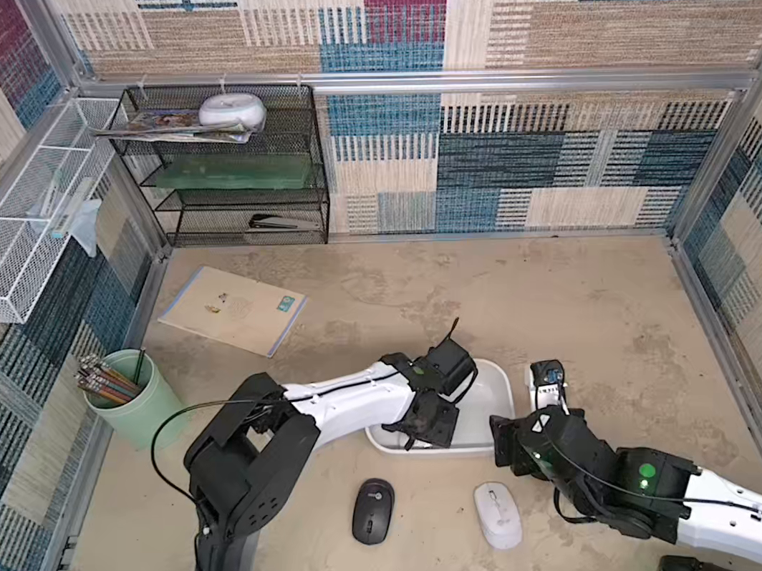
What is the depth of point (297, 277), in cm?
116.8
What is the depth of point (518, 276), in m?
1.16
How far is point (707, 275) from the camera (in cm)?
116.8
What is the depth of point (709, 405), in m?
0.97
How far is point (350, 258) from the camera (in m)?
1.19
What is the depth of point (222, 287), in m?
1.14
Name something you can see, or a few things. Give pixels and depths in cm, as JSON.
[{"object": "white flat mouse", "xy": [498, 514], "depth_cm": 82.2}, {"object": "beige booklet", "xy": [235, 310], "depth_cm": 110.2}]
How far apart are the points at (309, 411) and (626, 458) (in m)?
0.34
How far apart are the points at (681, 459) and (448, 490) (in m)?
0.42
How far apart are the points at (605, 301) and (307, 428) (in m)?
0.81
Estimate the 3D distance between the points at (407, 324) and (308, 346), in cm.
19.9
